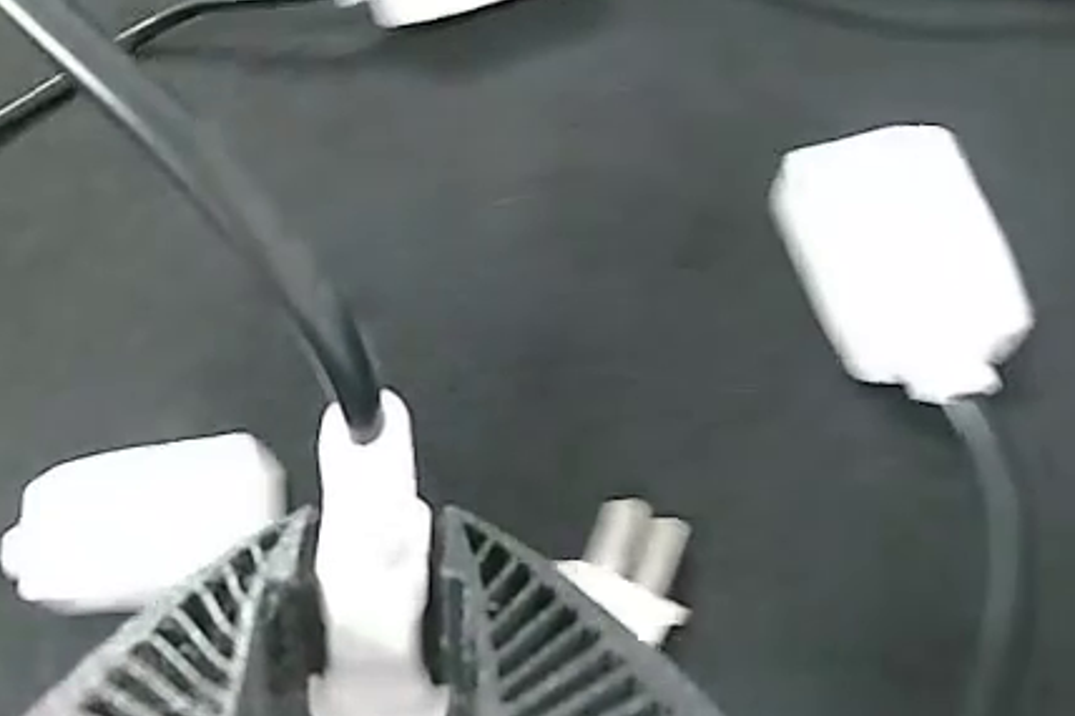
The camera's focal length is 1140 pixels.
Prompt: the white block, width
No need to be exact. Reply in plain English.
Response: Close to 4 centimetres.

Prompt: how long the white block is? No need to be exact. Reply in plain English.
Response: 6 centimetres.

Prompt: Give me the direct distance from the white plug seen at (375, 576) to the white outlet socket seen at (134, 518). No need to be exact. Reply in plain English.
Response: I get 12 centimetres.

